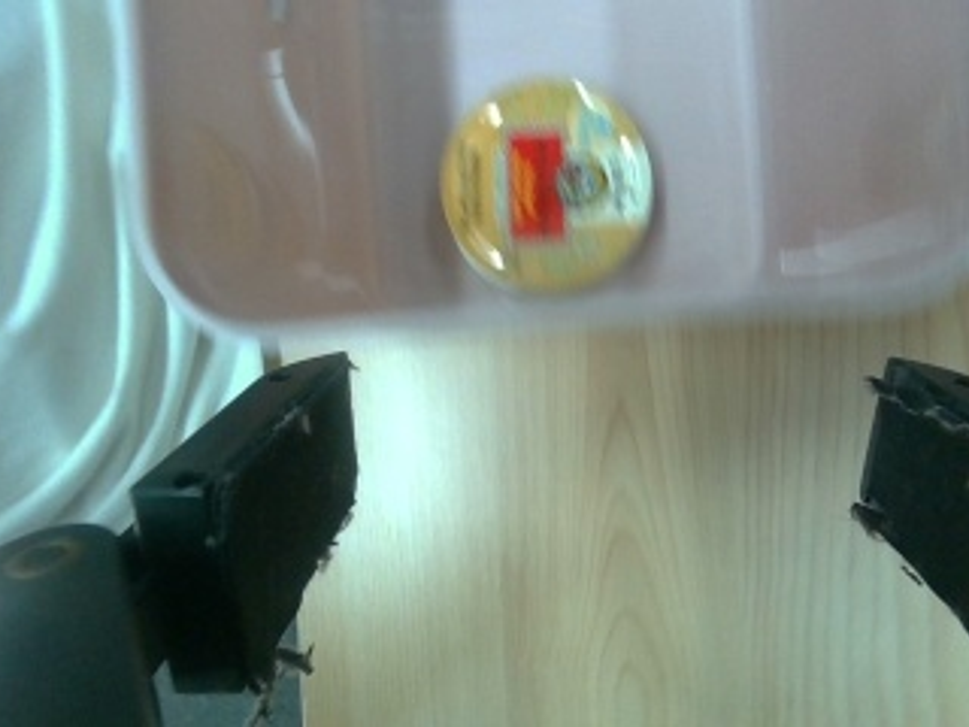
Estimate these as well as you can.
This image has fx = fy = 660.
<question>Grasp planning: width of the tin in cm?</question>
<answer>7.3 cm</answer>
